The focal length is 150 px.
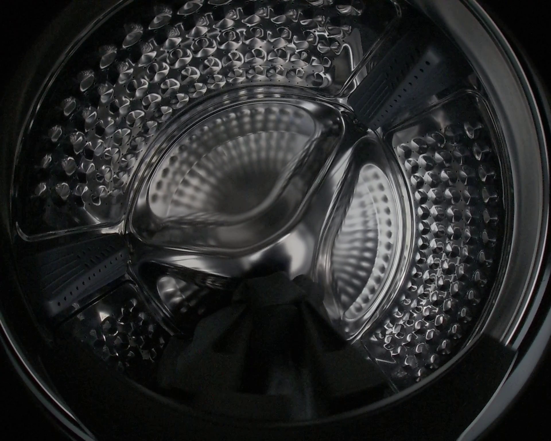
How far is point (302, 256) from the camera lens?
0.168 m

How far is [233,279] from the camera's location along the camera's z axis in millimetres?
169

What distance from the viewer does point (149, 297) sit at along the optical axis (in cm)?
19.0

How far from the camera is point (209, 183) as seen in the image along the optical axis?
19.7 centimetres

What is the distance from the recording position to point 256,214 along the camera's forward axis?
0.568 ft

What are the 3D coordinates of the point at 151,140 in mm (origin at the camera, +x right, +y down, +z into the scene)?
(-179, -115, 162)

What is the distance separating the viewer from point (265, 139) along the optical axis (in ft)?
0.660

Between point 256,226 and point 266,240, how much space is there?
2.0 centimetres

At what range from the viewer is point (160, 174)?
190mm

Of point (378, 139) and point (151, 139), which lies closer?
point (151, 139)

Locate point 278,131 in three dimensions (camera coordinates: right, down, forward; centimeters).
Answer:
(0.6, -13.0, 20.1)

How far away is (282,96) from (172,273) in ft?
1.040

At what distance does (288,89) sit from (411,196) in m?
0.270

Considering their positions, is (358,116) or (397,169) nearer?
(358,116)

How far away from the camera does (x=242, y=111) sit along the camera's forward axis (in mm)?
190

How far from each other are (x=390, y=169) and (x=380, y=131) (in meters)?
0.067

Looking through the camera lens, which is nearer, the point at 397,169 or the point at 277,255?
the point at 277,255

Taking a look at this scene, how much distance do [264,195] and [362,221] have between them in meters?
0.166

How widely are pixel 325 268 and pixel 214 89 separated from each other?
0.289 m

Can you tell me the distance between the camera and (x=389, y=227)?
0.777 feet

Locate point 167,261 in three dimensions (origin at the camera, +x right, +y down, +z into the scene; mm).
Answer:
(-156, 61, 185)
